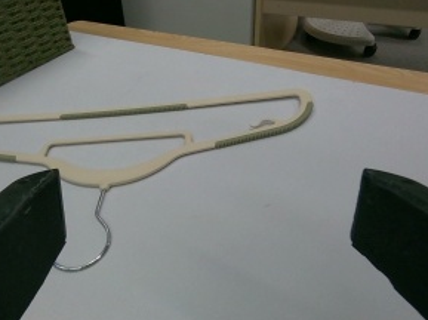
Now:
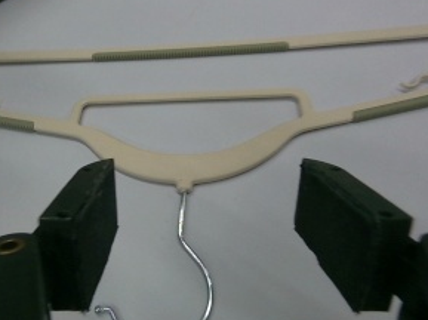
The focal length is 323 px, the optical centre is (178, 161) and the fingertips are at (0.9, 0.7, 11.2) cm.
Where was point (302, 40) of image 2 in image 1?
[196, 102]
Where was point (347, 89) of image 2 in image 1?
[217, 130]
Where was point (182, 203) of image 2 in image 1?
[101, 196]
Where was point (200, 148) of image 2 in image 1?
[119, 167]
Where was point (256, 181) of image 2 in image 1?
[150, 182]
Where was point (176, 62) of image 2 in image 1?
[115, 118]
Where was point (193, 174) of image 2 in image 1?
[110, 180]
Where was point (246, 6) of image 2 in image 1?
[167, 83]
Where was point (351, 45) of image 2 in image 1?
[227, 104]
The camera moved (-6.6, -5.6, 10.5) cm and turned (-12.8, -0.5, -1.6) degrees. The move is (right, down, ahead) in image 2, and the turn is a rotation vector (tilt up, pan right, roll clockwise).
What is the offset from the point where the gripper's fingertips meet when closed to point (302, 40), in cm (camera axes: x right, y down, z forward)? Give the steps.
Same point in image 1: (196, 102)
Lens distortion: small
With the camera's turn undone = (196, 102) rotated by (12.8, 0.5, 1.6) degrees = (203, 23)
Disparity in x = 203 - 302 = -99 px
Pixels from centre = 203 - 178 = 25 px
Depth = (focal length × move right - pixels from centre × move ahead) / disparity = (323 × (-6.6) - 25 × 10.5) / (-99) = (-2131.8 - 262.5) / (-99) = -2394.3 / (-99) = 24.2 cm
Right of the camera = (x - centre x) × depth / focal length = (302 - 178) × 24.2 / 323 = 9.3 cm
Down from the camera = (y - centre y) × depth / focal length = (40 - 161) × 24.2 / 323 = -9.1 cm
From the fingertips = (right, down, depth) - fingertips = (9.3, -9.1, 24.2) - (0.9, 0.7, 11.2) = (8.4, -9.8, 13.0) cm
Would closing now pinch that exact spot? no
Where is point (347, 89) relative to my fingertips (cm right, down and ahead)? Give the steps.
Same point in image 1: (217, 130)
Lens distortion: small
With the camera's turn undone = (217, 130) rotated by (12.8, 0.5, 1.6) degrees = (224, 55)
Disparity in x = 224 - 347 = -123 px
Pixels from centre = 224 - 178 = 46 px
Depth = (focal length × move right - pixels from centre × move ahead) / disparity = (323 × (-6.6) - 46 × 10.5) / (-123) = (-2131.8 - 483) / (-123) = -2614.8 / (-123) = 21.3 cm
Right of the camera = (x - centre x) × depth / focal length = (347 - 178) × 21.3 / 323 = 11.1 cm
Down from the camera = (y - centre y) × depth / focal length = (89 - 161) × 21.3 / 323 = -4.7 cm
From the fingertips = (right, down, depth) - fingertips = (11.1, -4.7, 21.3) - (0.9, 0.7, 11.2) = (10.2, -5.4, 10.1) cm
Would closing now pinch that exact spot? no
